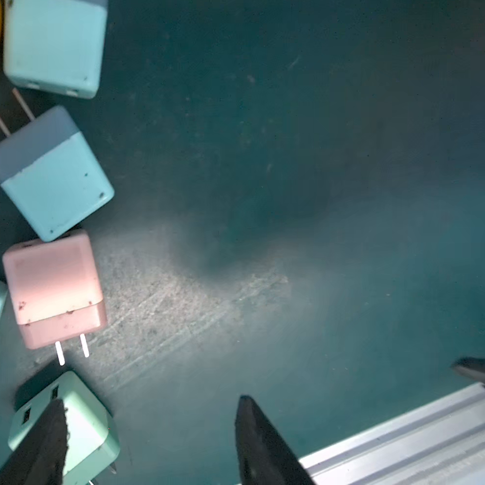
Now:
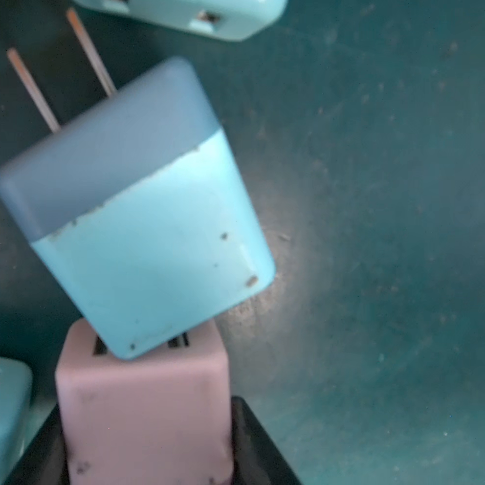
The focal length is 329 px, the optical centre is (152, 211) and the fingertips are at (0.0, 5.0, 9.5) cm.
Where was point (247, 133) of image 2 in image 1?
[102, 139]
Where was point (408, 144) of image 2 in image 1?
[179, 140]
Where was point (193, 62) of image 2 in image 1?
[66, 106]
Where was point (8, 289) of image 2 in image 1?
out of view
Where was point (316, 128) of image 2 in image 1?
[135, 135]
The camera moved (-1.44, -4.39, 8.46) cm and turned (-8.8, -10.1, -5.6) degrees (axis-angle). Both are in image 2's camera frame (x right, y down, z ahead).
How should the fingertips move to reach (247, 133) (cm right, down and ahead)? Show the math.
Same point in image 1: (102, 139)
Lens distortion: small
Without the rotation = (102, 139) rotated by (8.8, 10.1, 5.6) degrees = (169, 83)
Parallax in x = 169 − 247 = -78 px
Pixels from centre = 169 − 152 = 17 px
Depth = (focal length × move right − pixels from centre × move ahead) ÷ parallax = (329 × (-1.44) − 17 × 8.46) ÷ (-78) = (-473.76 − 143.82) ÷ (-78) = -617.58 ÷ (-78) = 7.9 cm
Right of the camera ≈ 2.3 cm
Down from the camera ≈ -1.7 cm
Offset = (right, down, depth) − fingertips = (2.3, -1.7, 7.9) − (0.0, 5.0, 9.5) = (2.3, -6.7, -1.6) cm
Would the fingertips close on that exact spot? no
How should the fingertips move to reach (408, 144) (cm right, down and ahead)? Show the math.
Same point in image 1: (179, 140)
Lens distortion: small
Without the rotation = (179, 140) rotated by (8.8, 10.1, 5.6) degrees = (252, 88)
Parallax in x = 252 − 408 = -156 px
Pixels from centre = 252 − 152 = 100 px
Depth = (focal length × move right − pixels from centre × move ahead) ÷ parallax = (329 × (-1.44) − 100 × 8.46) ÷ (-156) = (-473.76 − 846) ÷ (-156) = -1319.76 ÷ (-156) = 8.5 cm
Right of the camera = (x − centre x) × depth ÷ focal length = (408 − 152) × 8.5 ÷ 329 = 6.6 cm
Down from the camera = (y − centre y) × depth ÷ focal length = (144 − 211) × 8.5 ÷ 329 = -1.7 cm
Offset = (right, down, depth) − fingertips = (6.6, -1.7, 8.5) − (0.0, 5.0, 9.5) = (6.6, -6.7, -1.0) cm
Would the fingertips close on that exact spot? no
